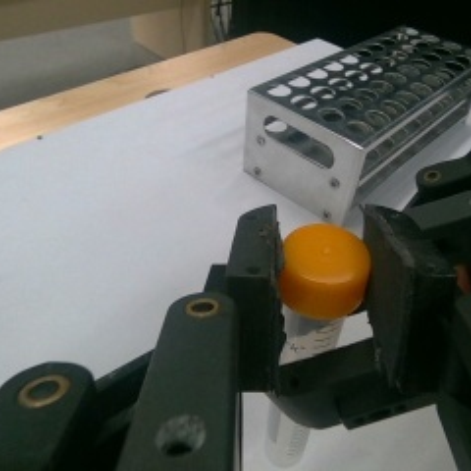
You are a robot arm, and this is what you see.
Planning a pinch grasp on the perforated metal rack: how wide is it (centimetres)?
Answer:
About 10.9 cm.
Farther one, the orange cap or the perforated metal rack?
Answer:
The perforated metal rack.
